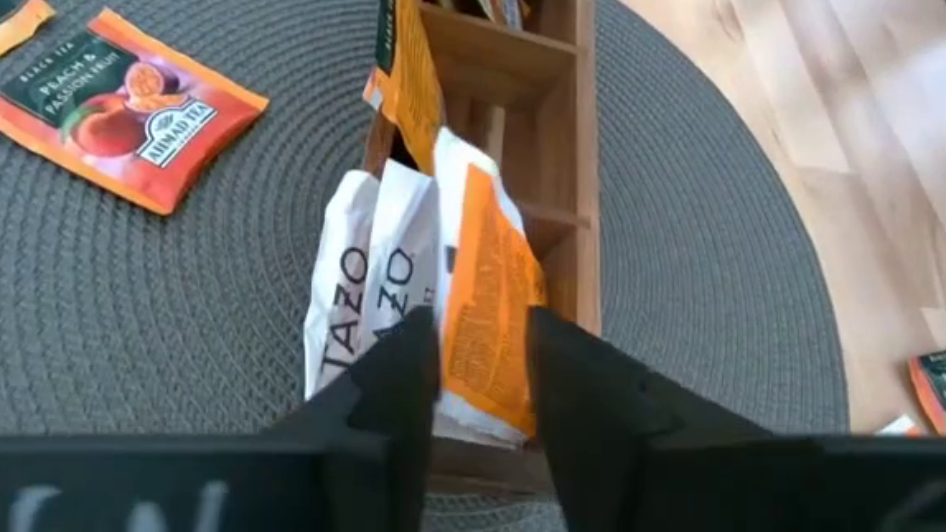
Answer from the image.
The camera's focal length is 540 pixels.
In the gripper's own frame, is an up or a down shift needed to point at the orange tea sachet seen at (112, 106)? up
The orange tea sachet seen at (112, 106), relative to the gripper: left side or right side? left
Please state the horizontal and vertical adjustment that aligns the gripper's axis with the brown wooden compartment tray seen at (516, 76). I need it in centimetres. right: 2.4 cm, then up: 4.4 cm
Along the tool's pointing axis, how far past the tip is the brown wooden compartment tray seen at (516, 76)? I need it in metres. 0.137 m
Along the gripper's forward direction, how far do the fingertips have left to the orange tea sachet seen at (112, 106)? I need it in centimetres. 10.3 cm
